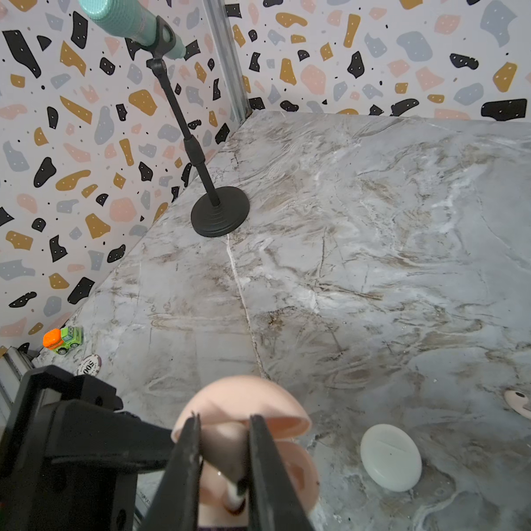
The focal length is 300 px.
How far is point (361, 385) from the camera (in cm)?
32.7
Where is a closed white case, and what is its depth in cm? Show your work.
Position in the image: (391, 457)
Endpoints: (368, 473), (414, 442)
Apparent size = sqrt((414 - 368)^2 + (473 - 442)^2) = 55 px
True size: about 4.9 cm
Depth = focal length * true size / apparent size = 300 * 4.9 / 55 = 26.7 cm
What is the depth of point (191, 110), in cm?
69.5
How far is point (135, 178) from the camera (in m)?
0.64
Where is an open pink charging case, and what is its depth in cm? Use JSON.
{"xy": [266, 404], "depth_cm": 10.2}
